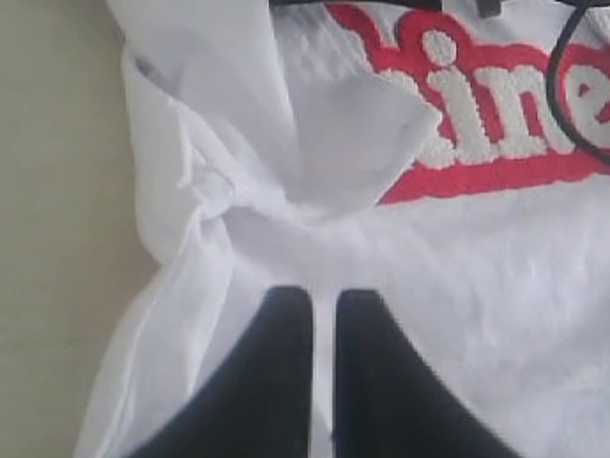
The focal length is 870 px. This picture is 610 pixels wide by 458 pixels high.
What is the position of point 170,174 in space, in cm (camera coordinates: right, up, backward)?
(-3.9, 1.6, -25.2)

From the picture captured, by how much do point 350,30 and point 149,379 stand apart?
17.4 centimetres

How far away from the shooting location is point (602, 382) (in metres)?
0.348

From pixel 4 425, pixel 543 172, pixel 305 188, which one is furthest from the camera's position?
pixel 543 172

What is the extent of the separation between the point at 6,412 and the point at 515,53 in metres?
0.265

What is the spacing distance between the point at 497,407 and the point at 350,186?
0.097 metres

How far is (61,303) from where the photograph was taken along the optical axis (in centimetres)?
26.1

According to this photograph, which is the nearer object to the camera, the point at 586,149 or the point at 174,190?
the point at 174,190

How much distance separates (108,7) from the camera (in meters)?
0.303

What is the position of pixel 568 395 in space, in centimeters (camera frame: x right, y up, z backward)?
(10.1, -6.4, -33.8)

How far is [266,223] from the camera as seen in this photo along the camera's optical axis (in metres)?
0.293

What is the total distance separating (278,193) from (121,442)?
9.6 cm

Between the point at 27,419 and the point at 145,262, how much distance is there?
2.24 inches

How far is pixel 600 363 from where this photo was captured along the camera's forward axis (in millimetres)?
352

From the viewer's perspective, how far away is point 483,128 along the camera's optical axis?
36.8cm

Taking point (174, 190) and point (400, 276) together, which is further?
point (400, 276)

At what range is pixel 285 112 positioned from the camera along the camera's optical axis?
0.965 ft

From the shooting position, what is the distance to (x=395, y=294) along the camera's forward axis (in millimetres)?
315

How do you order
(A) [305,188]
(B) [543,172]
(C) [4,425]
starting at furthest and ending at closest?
(B) [543,172]
(A) [305,188]
(C) [4,425]

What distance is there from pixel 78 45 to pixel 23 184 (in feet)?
0.180

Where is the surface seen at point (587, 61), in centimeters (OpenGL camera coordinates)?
(13.9, 8.3, -41.9)

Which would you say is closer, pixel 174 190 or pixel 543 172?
pixel 174 190

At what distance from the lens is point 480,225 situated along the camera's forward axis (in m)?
0.346
